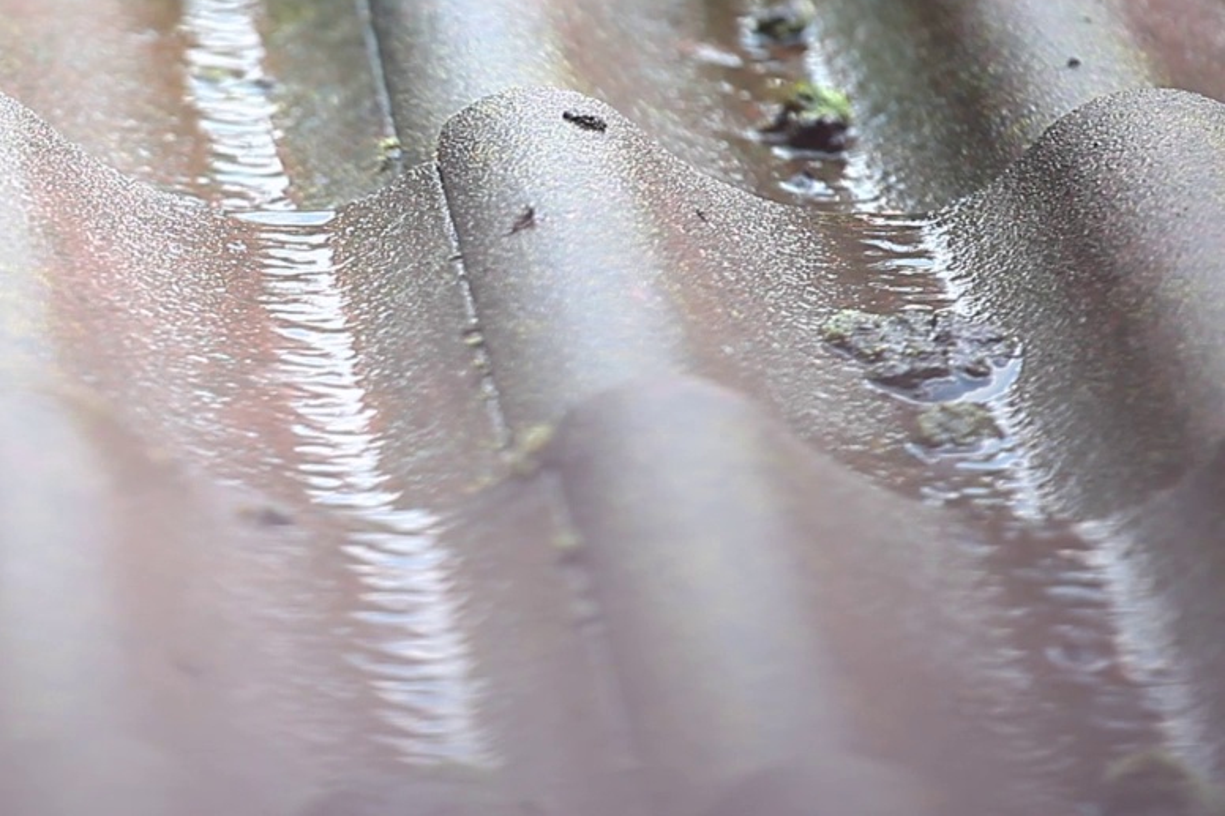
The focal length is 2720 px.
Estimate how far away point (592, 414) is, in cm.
58.8
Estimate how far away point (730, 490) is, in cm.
57.1
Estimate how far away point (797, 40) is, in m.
0.751
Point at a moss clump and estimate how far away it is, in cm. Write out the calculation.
Position in the image: (921, 348)
Edges: (820, 338), (1014, 360)
Apparent size = sqrt((1014 - 820)^2 + (360 - 338)^2) = 195 px
True size ≈ 4.6 cm
Depth = focal length * true size / apparent size = 2720 * 4.6 / 195 = 64.2 cm
